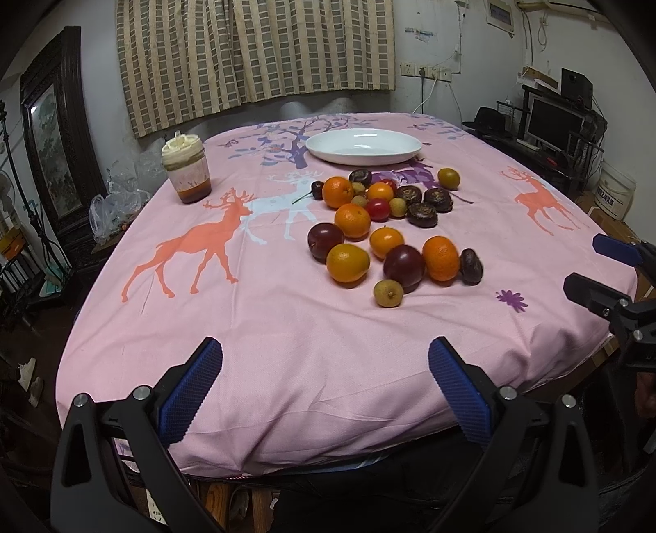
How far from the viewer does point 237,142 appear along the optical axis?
2.200 ft

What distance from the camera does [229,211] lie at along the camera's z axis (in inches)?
14.45

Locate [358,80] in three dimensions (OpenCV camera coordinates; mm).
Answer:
(163, -899, 948)

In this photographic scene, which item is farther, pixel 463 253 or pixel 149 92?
pixel 149 92

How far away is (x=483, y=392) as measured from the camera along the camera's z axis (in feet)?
0.21

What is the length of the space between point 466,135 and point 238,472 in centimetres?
89.0

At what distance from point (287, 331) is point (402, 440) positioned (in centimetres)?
13.3

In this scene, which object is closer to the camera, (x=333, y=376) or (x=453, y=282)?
(x=333, y=376)

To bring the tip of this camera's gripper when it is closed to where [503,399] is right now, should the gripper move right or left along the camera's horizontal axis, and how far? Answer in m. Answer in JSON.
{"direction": "right", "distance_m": 0.058}

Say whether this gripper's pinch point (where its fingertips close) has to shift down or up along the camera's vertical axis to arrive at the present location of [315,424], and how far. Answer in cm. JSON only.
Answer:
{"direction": "down", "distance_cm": 6.8}

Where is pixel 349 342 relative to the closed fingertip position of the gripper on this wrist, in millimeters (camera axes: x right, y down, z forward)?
(19, 18, 49)

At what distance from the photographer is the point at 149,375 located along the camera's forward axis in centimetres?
17.1

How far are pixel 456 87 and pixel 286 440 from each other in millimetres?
1760

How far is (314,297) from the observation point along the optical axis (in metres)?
0.23

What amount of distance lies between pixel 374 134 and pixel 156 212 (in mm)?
540

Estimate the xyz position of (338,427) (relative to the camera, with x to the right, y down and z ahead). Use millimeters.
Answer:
(9, 105, 145)

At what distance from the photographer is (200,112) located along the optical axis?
919 mm

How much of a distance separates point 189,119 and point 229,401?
54.44 inches

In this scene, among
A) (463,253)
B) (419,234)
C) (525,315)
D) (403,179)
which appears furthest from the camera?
(403,179)

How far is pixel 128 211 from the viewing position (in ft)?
3.27

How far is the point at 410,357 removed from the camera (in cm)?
16.4

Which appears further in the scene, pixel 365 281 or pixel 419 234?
pixel 419 234

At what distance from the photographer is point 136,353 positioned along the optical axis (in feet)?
0.61

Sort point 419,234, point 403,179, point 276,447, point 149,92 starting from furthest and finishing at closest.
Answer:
point 149,92, point 403,179, point 419,234, point 276,447

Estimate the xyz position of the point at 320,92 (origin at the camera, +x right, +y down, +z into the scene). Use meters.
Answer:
(-0.025, -0.935, 1.089)

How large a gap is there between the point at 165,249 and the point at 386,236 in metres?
0.30

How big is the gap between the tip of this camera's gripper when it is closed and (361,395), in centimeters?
5.8
